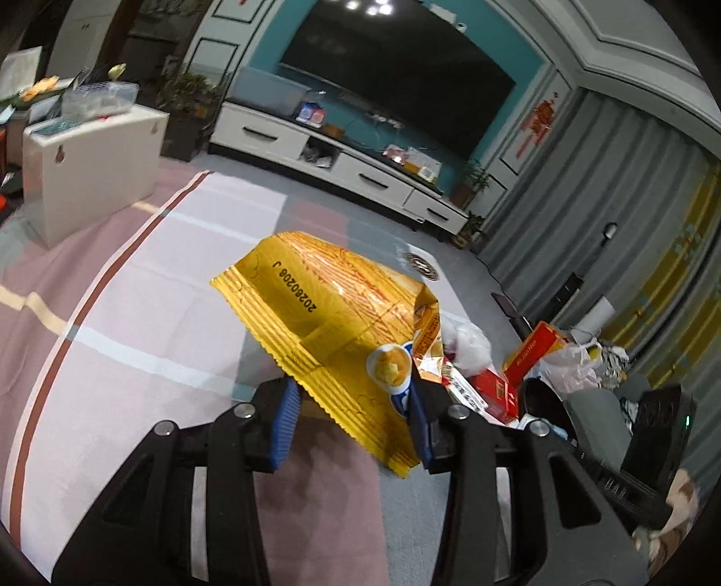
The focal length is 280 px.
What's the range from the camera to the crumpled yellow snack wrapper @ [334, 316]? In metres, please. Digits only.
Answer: 0.10
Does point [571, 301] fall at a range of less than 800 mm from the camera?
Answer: nope
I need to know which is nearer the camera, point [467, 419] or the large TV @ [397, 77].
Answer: point [467, 419]
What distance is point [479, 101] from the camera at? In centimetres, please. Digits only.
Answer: 168
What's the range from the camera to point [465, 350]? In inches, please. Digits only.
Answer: 12
